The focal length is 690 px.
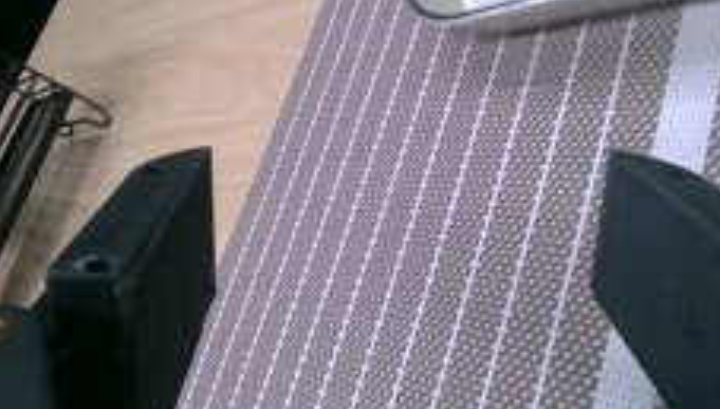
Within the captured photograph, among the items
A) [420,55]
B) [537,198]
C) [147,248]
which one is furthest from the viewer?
[420,55]

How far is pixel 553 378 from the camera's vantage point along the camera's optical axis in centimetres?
14.4

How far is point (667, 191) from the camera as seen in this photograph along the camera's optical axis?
84 millimetres

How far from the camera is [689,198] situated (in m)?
0.082

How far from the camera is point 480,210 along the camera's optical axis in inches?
6.85

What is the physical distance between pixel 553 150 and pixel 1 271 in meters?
0.400

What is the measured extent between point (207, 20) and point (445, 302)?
0.812 feet

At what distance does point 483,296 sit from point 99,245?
0.107 meters

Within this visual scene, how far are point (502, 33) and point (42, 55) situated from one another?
1.832 ft

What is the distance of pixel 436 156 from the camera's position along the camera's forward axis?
193mm

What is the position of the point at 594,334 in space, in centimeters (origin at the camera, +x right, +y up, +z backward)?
(4.7, -2.6, -14.1)

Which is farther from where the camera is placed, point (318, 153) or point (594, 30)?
point (318, 153)

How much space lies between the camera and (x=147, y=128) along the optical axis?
0.362 meters

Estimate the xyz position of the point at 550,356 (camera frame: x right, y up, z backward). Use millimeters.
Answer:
(39, -31, -147)

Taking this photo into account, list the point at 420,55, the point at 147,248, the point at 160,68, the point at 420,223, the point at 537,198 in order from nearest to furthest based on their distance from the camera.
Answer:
the point at 147,248
the point at 537,198
the point at 420,223
the point at 420,55
the point at 160,68

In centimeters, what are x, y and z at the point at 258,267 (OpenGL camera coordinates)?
(-3.4, -2.1, -23.6)

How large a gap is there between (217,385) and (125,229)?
0.526 ft

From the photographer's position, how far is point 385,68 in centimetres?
22.5

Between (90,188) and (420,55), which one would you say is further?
(90,188)

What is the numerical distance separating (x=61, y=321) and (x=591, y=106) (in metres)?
0.129

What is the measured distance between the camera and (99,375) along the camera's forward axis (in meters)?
0.072

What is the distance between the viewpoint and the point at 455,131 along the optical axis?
191mm

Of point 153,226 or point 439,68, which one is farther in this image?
point 439,68
